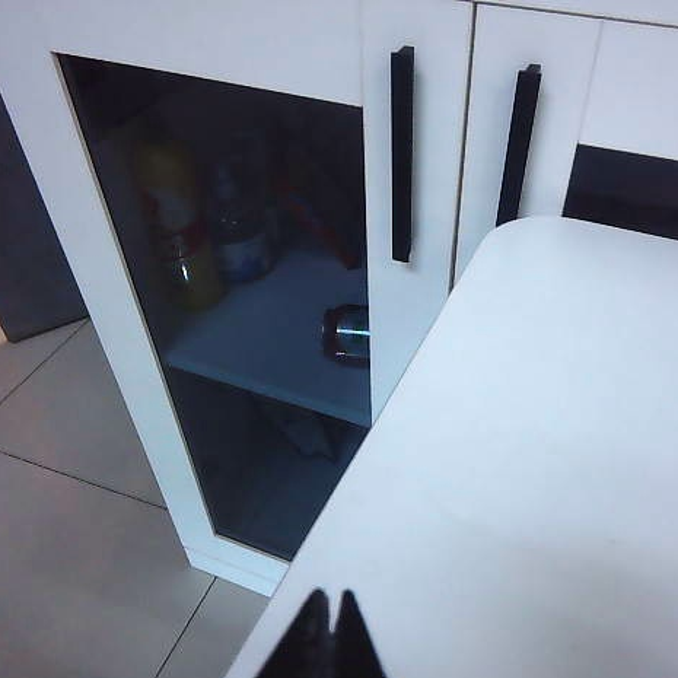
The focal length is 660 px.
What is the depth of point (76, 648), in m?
0.982
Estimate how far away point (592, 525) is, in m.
0.252
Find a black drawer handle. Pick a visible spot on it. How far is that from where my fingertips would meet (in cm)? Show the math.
Where the fingertips would meet: at (328, 605), depth ≈ 9.6 cm
Black drawer handle: at (403, 59), depth ≈ 38.6 cm
Ahead = object depth − fingertip depth = 38.6 − 9.6 = 29.0 cm
Right of the fingertips ≈ 1.6 cm
Down from the fingertips ≈ -20.5 cm
Total distance = √(ahead² + right² + down²) = √(29.0² + 1.6² + (-20.5)²) = 35.6 cm
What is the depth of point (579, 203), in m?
0.417
